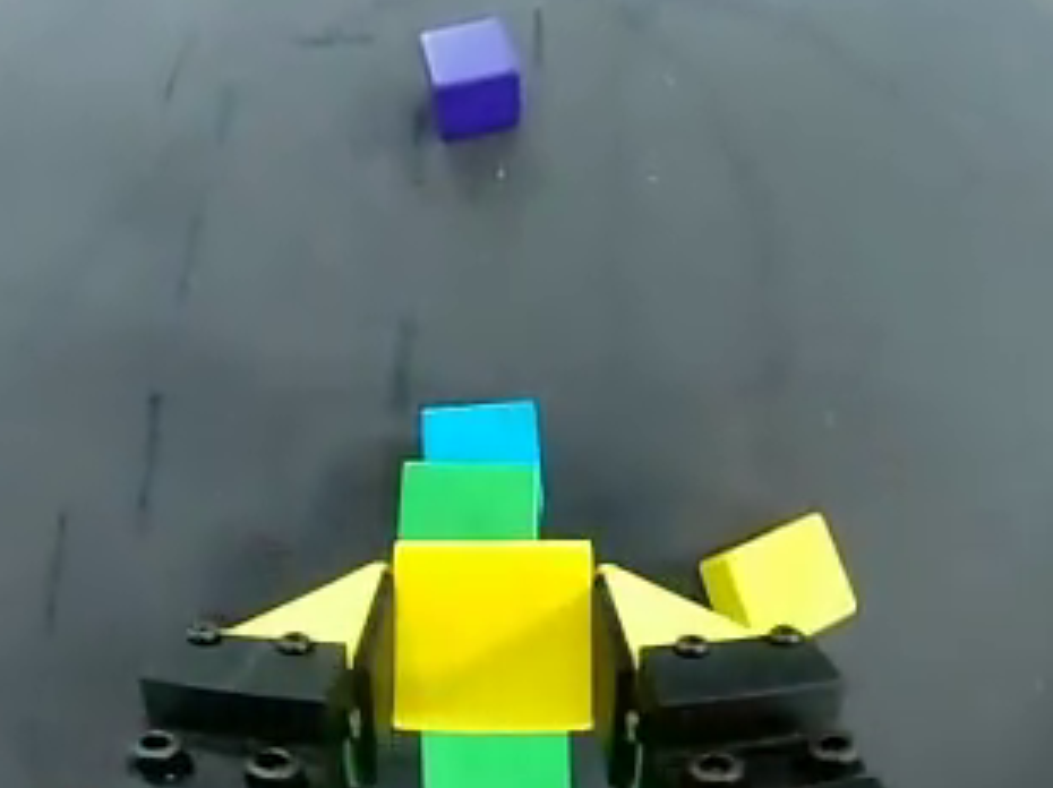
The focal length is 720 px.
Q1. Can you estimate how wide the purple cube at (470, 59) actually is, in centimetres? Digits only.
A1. 3.0

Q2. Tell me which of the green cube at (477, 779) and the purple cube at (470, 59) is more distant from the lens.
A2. purple cube

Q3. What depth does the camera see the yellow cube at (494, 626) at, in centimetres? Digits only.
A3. 10.3

